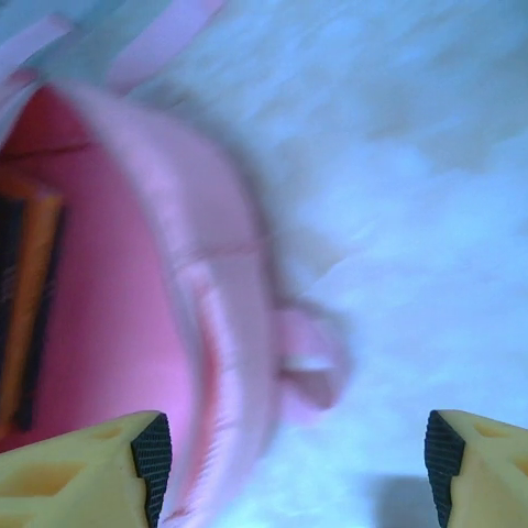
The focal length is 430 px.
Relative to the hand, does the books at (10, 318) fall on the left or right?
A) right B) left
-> B) left
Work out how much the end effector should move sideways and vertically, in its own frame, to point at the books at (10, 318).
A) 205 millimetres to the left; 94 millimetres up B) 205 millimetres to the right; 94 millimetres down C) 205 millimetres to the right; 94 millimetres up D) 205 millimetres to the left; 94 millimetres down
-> D) 205 millimetres to the left; 94 millimetres down
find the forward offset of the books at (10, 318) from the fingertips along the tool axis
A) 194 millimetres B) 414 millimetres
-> A) 194 millimetres
